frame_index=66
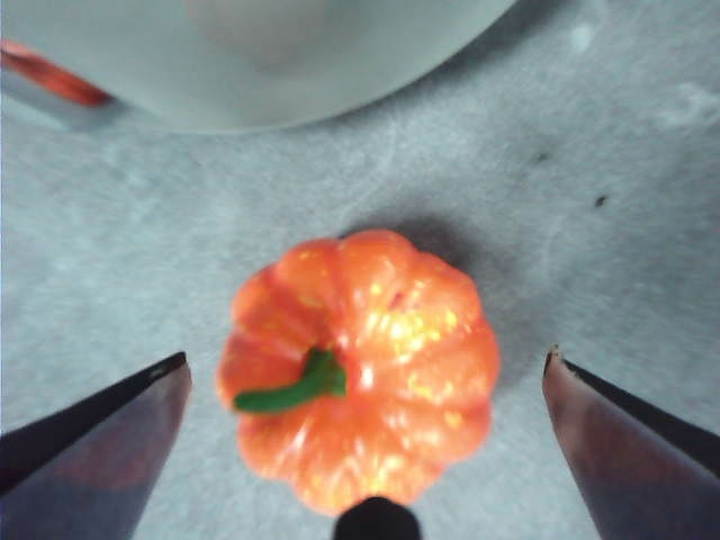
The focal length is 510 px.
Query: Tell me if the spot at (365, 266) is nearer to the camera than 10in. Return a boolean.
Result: true
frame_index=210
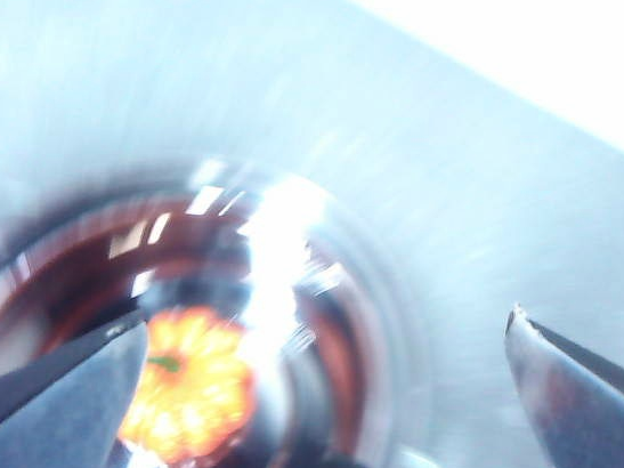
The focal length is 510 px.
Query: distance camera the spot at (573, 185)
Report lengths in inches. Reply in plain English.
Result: In this image, the depth of the spot at (573, 185) is roughly 19.7in.
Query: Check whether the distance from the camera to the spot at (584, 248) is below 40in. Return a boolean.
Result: true
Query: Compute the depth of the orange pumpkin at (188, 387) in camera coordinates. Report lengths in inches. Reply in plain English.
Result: The range from the camera to the orange pumpkin at (188, 387) is 10.8in.
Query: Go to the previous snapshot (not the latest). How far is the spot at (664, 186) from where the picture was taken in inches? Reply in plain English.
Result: The camera depth at the spot at (664, 186) is 6.8in.
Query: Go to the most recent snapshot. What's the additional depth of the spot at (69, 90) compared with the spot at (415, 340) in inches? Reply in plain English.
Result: The distance from the camera to the spot at (69, 90) exceeds that to the spot at (415, 340) by 2.6in.
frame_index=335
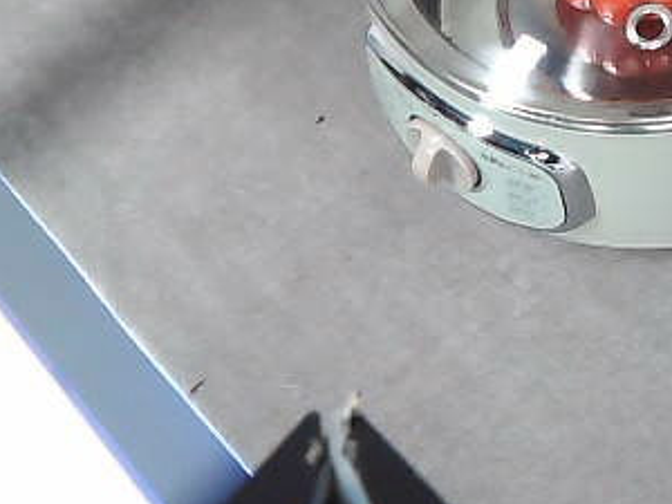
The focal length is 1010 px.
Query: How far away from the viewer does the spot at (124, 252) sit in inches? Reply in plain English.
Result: From the lens, the spot at (124, 252) is about 21.9in away.
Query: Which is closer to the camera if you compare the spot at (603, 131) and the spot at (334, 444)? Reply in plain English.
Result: The nearer to the camera, of the spot at (603, 131) and the spot at (334, 444), is the spot at (334, 444).
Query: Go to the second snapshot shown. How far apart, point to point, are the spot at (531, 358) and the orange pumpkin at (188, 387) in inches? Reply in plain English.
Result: Taking depth into account, the spot at (531, 358) and the orange pumpkin at (188, 387) are 8.0in apart.
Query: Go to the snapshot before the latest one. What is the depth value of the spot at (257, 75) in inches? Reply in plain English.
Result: The spot at (257, 75) has a depth from the camera of 20.4in.
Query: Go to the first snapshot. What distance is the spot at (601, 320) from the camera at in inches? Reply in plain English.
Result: The spot at (601, 320) appears at a camera distance of 7.0in.
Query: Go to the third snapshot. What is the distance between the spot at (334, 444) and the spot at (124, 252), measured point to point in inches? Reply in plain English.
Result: The estimated distance from the spot at (124, 252) to the spot at (334, 444) is 17.7in.
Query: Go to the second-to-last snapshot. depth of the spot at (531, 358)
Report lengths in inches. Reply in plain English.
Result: The distance from the camera to the spot at (531, 358) is 4.5in.
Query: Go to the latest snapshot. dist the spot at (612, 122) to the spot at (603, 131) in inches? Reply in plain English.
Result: From the spot at (612, 122) to the spot at (603, 131) it is 0.2in.
